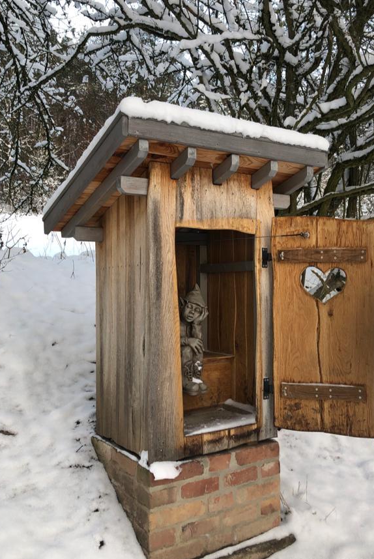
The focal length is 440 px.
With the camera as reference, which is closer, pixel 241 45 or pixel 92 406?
pixel 92 406

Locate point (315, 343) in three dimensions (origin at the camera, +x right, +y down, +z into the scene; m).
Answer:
(0.78, 0.39, 2.72)

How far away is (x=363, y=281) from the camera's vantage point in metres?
2.66

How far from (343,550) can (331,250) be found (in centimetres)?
183

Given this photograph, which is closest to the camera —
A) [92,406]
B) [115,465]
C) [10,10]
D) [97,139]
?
[97,139]

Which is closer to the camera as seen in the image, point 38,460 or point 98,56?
point 38,460

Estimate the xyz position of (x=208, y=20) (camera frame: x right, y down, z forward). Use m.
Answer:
(0.20, -2.51, 4.28)

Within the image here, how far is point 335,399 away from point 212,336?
4.06 feet

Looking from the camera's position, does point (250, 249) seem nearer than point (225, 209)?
No

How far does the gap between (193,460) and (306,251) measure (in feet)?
4.60

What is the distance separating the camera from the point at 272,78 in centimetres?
541

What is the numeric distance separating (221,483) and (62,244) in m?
5.71

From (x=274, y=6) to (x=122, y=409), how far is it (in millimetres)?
4660

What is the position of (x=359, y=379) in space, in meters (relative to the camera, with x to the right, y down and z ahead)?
(1.03, 0.60, 2.66)

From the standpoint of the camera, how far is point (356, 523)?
2972 millimetres

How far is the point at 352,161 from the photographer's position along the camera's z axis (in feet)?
15.1

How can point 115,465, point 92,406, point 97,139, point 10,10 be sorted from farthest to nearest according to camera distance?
point 10,10 > point 92,406 > point 115,465 > point 97,139

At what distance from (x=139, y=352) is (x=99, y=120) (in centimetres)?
564

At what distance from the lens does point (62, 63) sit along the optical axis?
4.64 m

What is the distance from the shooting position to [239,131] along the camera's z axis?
94.2 inches

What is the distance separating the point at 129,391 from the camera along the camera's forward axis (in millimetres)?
2748

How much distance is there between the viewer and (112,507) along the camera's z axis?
9.04 feet

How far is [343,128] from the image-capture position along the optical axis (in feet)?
14.6
